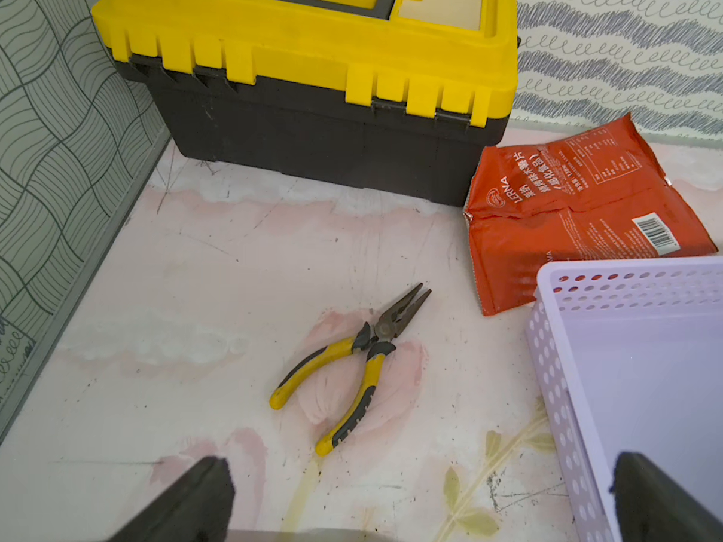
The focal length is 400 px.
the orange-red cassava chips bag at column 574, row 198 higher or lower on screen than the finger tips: higher
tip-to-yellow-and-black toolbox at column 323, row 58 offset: left by 79 mm, up by 70 mm and forward by 292 mm
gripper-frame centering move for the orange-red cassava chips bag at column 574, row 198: right by 177 mm and down by 72 mm
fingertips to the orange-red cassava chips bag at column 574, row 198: 424 mm
